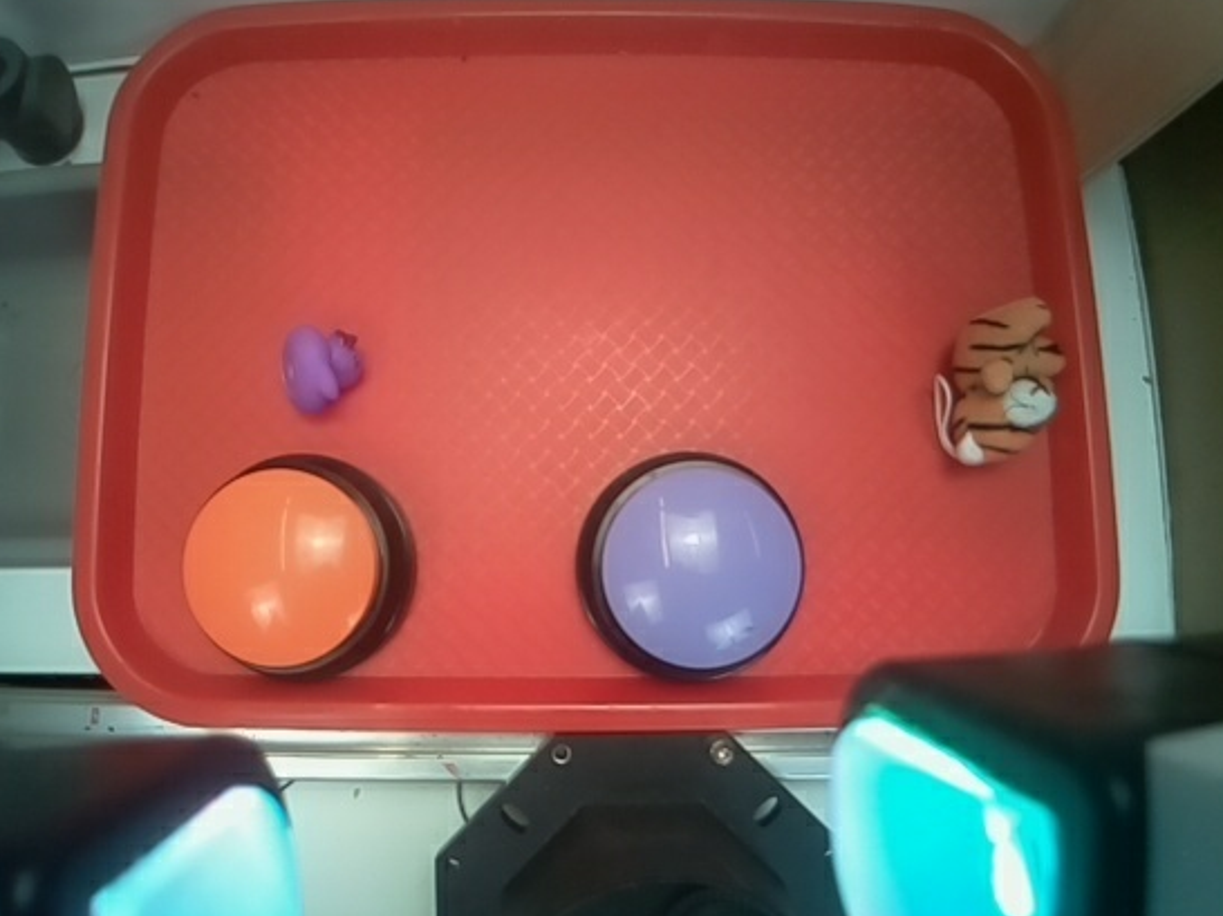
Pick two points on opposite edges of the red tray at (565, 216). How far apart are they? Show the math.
Physical size: about 40.1 cm
Opposite edges: (86, 365), (1098, 365)
Apparent size = 1098 - 86 = 1012 px
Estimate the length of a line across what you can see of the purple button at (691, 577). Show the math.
Physical size: about 7.8 cm
Opposite edges: (691, 455), (691, 677)
Apparent size = 677 - 455 = 222 px
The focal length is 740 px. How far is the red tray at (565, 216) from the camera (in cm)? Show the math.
Depth = focal length * physical size / apparent size = 740 * 40.1 / 1012 = 29.3 cm
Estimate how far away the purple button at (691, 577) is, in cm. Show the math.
Depth = focal length * physical size / apparent size = 740 * 7.8 / 222 = 26.0 cm
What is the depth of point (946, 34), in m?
0.30
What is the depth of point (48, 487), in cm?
29.0
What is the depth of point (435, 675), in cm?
28.6
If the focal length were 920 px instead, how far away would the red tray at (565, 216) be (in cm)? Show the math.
Depth = focal length * physical size / apparent size = 920 * 40.1 / 1012 = 36.5 cm
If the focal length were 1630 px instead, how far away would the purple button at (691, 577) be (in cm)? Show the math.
Depth = focal length * physical size / apparent size = 1630 * 7.8 / 222 = 57.3 cm
